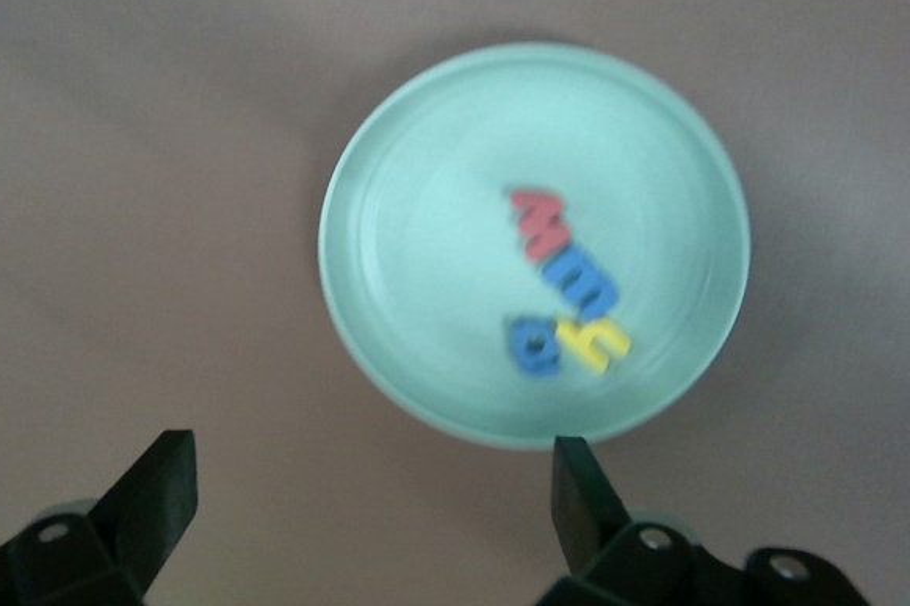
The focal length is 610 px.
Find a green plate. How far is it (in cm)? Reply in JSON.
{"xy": [428, 273], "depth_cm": 32.1}
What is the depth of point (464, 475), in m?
0.361
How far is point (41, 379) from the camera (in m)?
0.398
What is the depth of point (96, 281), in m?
0.366
